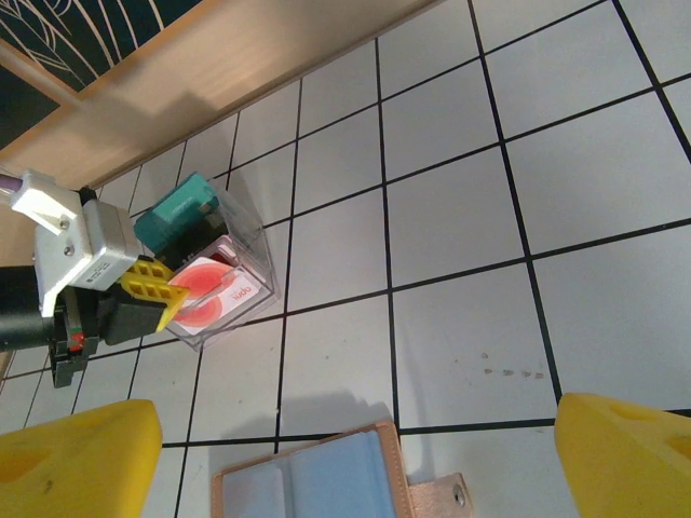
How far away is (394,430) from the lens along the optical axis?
0.898ft

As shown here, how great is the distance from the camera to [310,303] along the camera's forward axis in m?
0.357

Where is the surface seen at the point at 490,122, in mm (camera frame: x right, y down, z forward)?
(115, -111, 335)

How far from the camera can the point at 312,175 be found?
423 mm

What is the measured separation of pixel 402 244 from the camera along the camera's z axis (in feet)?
1.093

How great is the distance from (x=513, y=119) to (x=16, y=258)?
0.810 m

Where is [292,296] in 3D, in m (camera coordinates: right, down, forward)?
(-0.046, 0.028, 0.372)

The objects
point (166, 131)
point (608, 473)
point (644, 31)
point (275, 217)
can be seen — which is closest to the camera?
point (608, 473)

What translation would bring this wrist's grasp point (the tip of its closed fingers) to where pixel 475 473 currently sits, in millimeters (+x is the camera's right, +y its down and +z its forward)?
(72, 86, 149)

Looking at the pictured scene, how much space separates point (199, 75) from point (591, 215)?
492mm

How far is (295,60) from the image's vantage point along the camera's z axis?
20.71 inches

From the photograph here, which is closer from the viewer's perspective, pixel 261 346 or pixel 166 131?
pixel 261 346

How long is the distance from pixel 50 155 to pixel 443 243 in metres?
0.678

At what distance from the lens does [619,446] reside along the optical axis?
0.237 ft

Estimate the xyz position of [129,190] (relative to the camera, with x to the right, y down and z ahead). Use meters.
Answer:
(-0.321, -0.108, 0.629)

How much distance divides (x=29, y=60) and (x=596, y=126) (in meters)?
0.642

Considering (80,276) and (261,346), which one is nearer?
(80,276)

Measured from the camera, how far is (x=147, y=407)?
3.56 inches

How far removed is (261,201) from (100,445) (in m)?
0.389

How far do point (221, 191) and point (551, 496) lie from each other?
347 millimetres

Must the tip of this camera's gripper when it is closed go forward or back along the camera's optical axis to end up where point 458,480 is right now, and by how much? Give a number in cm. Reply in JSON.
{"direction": "forward", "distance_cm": 14.1}

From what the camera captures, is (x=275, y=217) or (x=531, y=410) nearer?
(x=531, y=410)

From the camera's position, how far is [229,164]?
0.512 m

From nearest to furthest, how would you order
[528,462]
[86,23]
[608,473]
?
[608,473] → [528,462] → [86,23]

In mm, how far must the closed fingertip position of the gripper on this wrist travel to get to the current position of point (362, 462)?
203

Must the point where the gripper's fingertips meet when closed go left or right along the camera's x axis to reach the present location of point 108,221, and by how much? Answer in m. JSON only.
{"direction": "left", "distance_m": 0.145}

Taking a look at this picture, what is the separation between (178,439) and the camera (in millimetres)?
374
